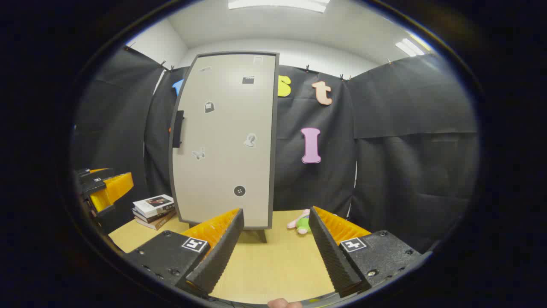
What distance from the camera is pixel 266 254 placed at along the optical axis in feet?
1.426

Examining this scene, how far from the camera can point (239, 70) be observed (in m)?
0.417

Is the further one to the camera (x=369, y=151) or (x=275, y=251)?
(x=369, y=151)

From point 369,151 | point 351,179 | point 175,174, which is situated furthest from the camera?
point 351,179

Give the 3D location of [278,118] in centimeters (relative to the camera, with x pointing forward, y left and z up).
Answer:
(97.0, -3.7, 32.2)

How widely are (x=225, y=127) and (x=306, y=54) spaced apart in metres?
1.350

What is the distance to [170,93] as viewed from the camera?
31.75 inches

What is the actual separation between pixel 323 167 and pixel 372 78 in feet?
3.240

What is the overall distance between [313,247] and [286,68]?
1.443m

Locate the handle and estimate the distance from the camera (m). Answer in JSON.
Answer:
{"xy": [179, 128], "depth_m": 0.368}

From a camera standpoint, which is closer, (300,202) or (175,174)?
(175,174)

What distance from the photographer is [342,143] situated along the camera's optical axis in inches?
40.99

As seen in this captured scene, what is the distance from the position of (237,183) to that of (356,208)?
1.143 metres

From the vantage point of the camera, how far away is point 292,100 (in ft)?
3.243

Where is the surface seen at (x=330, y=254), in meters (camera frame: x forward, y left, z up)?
(0.070, -0.041, -0.081)

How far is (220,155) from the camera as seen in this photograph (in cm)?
42.7

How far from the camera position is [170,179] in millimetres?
409

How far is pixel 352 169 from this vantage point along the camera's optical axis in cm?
105.9

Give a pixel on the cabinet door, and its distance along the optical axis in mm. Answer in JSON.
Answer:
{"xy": [226, 141], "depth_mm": 427}
